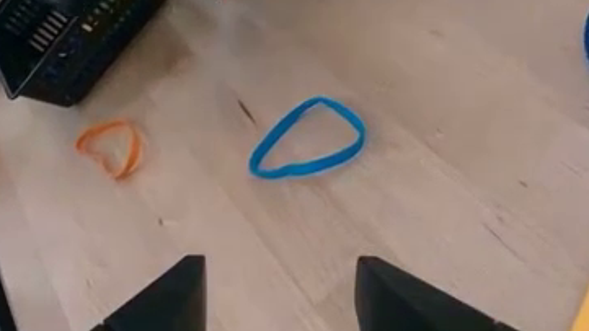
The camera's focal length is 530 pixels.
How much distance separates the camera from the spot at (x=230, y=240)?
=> It's 11.9 inches away.
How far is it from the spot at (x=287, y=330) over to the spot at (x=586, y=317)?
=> Straight line: 5.1 inches.
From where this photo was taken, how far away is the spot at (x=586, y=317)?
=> It's about 8.1 inches away.
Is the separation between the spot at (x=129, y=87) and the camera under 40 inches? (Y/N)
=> Y
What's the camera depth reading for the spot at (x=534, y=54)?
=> Estimated at 10.3 inches.
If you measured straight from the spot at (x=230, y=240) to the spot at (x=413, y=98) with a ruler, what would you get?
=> ~5.0 inches
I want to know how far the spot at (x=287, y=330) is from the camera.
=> 10.5 inches, roughly.
